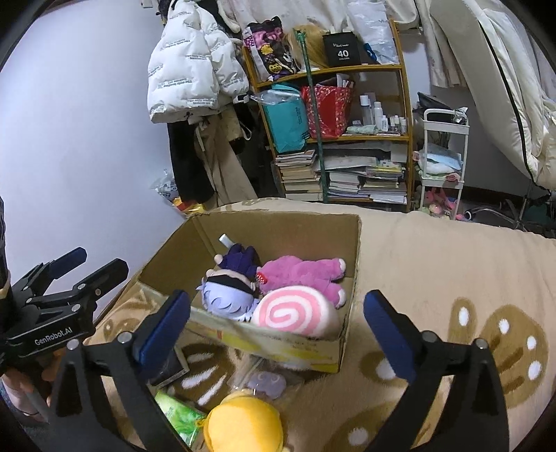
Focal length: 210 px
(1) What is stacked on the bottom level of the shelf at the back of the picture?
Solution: Books and papers
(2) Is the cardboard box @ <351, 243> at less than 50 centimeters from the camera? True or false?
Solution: true
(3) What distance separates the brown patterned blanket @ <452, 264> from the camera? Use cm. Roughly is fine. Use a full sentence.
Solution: Along the camera's viewing axis, the brown patterned blanket @ <452, 264> is 25 centimeters out.
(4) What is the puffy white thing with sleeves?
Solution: It is a white puffer jacket that is hanging up.
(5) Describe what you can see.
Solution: An open cardboard box with soft toys in it sits on a patterned cover between the gripper's dark fingers, with more items in front of it and a cluttered shelf and hanging clothes behind.
